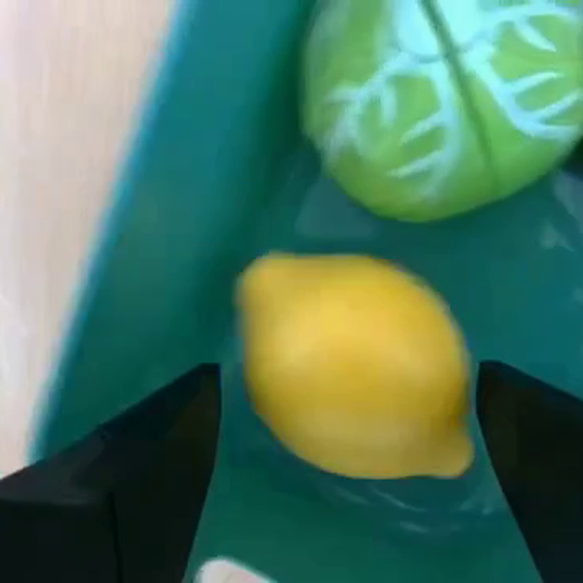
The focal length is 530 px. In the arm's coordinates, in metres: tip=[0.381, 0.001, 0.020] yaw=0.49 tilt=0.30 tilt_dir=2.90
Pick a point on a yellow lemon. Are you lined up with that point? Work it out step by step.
Yellow lemon: pixel (353, 365)
Spot straight below the gripper: (348, 384)
Gap right in the image ≈ 0.002 m
Gap up in the image ≈ 0.008 m
Image right, in the arm's axes = (cos(yaw), sin(yaw)) = (cos(0.49), sin(0.49)) = (0.882, 0.471)
Image up, in the arm's axes = (-sin(yaw), cos(yaw)) = (-0.471, 0.882)
Move = gap right * image right + gap up * image up = 0.002 * (0.882, 0.471) + 0.008 * (-0.471, 0.882) = (-0.002, 0.008) m
Target = tip + move = (0.381, 0.001) + (-0.002, 0.008) = (0.379, 0.009) m
Length of the move = sqrt((-0.002)^2 + 0.008^2) = 0.008 m
Lined up (within 0.02 m)? 0.008 < 0.02, so yes
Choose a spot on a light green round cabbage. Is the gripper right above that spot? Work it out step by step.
Light green round cabbage: pixel (449, 97)
Spot straight below the gripper: (348, 384)
Gap right in the image ≈ 0.017 m
Gap up in the image ≈ 0.053 m
Image right, in the arm's axes = (cos(yaw), sin(yaw)) = (cos(0.49), sin(0.49)) = (0.882, 0.471)
Image up, in the arm's axes = (-sin(yaw), cos(yaw)) = (-0.471, 0.882)
Move = gap right * image right + gap up * image up = 0.017 * (0.882, 0.471) + 0.053 * (-0.471, 0.882) = (-0.010, 0.055) m
Target = tip + move = (0.381, 0.001) + (-0.010, 0.055) = (0.371, 0.056) m
Length of the move = sqrt((-0.010)^2 + 0.055^2) = 0.056 m
Lined up (within 0.02 m)? 0.056 >= 0.02, so no
